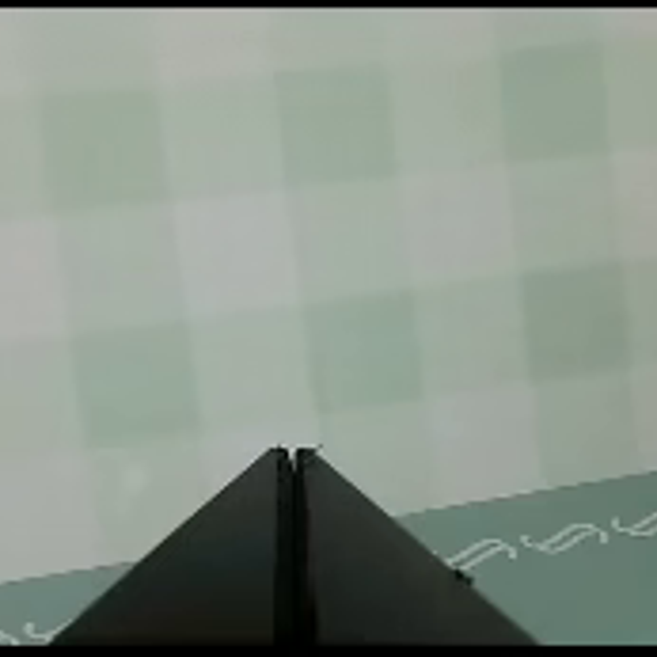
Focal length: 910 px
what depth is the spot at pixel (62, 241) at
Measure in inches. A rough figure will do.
roughly 12in
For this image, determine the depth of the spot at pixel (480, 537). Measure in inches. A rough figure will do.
roughly 13in
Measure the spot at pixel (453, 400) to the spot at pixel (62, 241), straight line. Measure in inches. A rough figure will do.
roughly 6in
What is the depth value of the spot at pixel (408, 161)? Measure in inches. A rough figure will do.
roughly 13in
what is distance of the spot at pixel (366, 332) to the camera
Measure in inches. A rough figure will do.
roughly 13in
